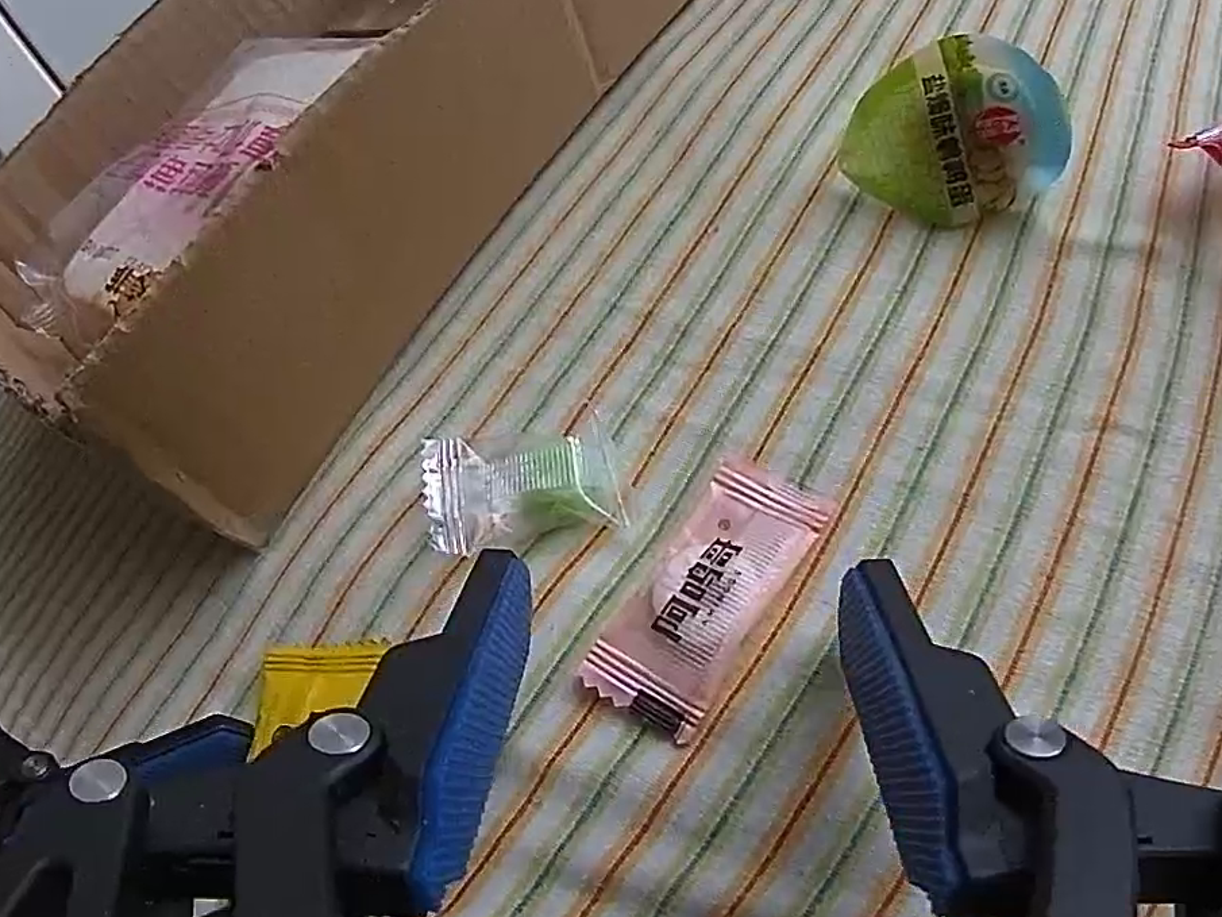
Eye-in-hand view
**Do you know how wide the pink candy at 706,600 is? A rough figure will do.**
20 millimetres.

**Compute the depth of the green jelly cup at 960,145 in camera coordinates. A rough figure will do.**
163 millimetres.

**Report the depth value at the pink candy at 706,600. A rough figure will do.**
135 millimetres.

